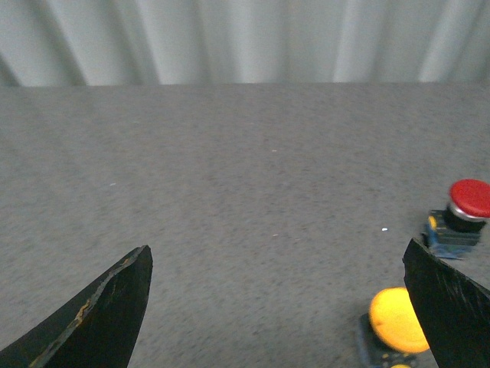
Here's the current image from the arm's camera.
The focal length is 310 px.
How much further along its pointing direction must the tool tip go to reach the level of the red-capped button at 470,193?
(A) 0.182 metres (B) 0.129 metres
B
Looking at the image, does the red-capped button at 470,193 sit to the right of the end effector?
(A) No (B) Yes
B
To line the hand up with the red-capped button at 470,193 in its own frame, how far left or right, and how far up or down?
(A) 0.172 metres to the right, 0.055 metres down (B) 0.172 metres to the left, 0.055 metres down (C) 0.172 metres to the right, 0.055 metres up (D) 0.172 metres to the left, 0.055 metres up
A
